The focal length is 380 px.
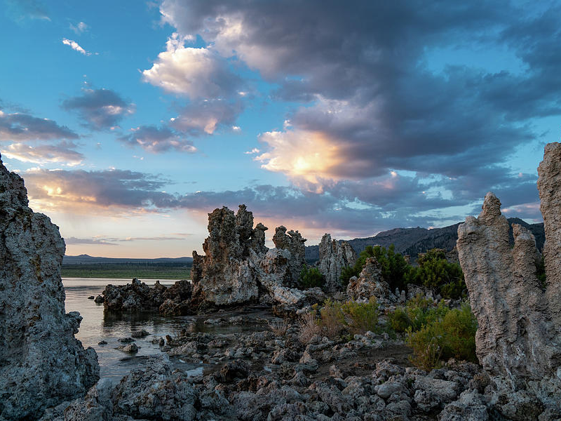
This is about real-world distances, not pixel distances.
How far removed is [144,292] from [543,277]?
2390 centimetres

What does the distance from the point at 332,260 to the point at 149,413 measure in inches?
1053

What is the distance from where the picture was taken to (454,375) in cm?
693

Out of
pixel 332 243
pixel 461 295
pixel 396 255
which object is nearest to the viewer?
pixel 461 295

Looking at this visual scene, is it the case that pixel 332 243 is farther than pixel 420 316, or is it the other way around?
pixel 332 243

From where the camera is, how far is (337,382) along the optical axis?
736 cm

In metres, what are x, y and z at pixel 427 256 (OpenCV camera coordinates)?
(9.36, 2.93, 24.73)

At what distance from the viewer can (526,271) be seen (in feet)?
21.0

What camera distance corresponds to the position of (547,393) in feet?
19.0

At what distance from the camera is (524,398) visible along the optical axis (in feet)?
18.0

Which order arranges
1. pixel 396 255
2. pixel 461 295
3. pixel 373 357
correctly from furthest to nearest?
1. pixel 396 255
2. pixel 461 295
3. pixel 373 357

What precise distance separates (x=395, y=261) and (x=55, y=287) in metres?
21.5

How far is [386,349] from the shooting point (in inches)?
425

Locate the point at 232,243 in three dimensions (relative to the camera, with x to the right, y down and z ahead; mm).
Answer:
(-3440, 2387, 27435)

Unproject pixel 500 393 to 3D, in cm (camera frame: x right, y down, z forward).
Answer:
(324, 269, 574)

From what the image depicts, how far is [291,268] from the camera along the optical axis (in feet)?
105

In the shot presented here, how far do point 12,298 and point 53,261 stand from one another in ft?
2.51

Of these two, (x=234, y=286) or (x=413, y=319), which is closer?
(x=413, y=319)

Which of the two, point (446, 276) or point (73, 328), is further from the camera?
point (446, 276)

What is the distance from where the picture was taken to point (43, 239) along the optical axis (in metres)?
6.12

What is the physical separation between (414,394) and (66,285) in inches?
1965

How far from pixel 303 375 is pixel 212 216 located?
810 inches

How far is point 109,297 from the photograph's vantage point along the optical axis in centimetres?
2568
